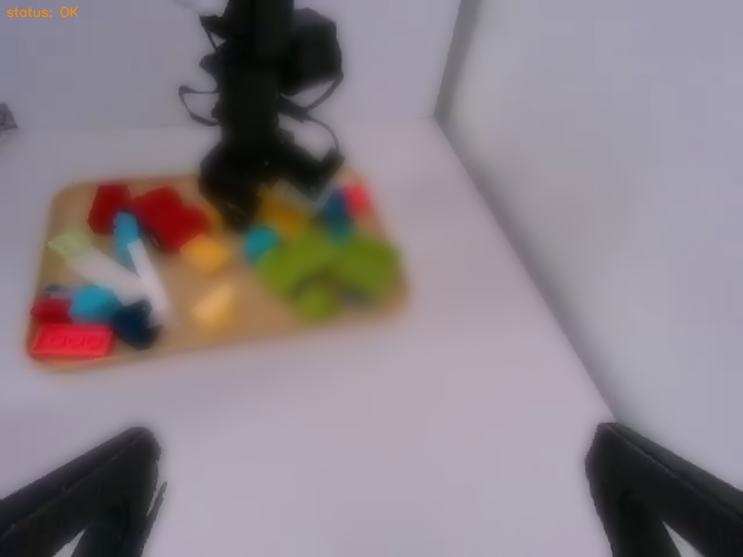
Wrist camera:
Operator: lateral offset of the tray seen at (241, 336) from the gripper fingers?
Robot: Close to 0.133 m left.
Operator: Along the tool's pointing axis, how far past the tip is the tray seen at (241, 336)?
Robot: 0.314 m along the approach axis.
